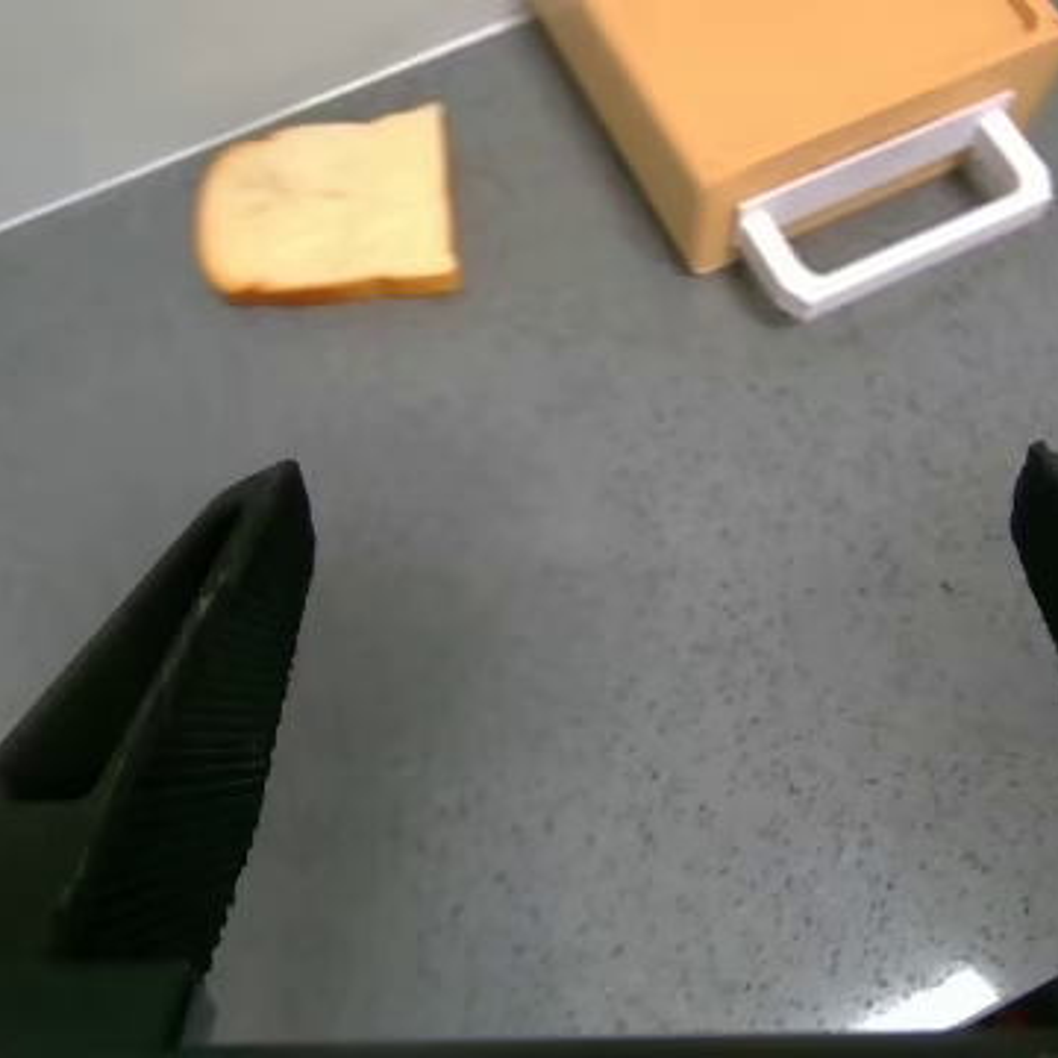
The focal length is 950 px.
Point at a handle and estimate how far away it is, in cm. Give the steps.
Location: (812, 292)
Opposite edges: (869, 151), (919, 268)
Apparent size = √((919 - 869)² + (268 - 151)²) = 127 px
Actual size ≈ 6.3 cm
Distance from the camera = focal length × actual size / apparent size = 950 × 6.3 / 127 = 47.1 cm
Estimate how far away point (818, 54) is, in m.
0.444
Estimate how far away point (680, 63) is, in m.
0.446
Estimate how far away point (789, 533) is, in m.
0.443
